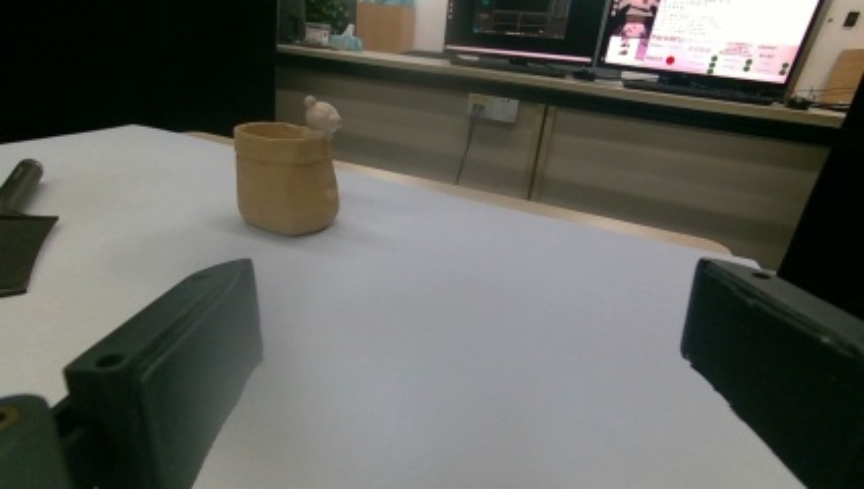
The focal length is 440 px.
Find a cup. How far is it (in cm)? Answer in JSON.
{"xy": [286, 176], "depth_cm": 33.9}
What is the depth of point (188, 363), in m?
0.063
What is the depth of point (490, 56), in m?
1.788
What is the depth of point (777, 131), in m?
1.239
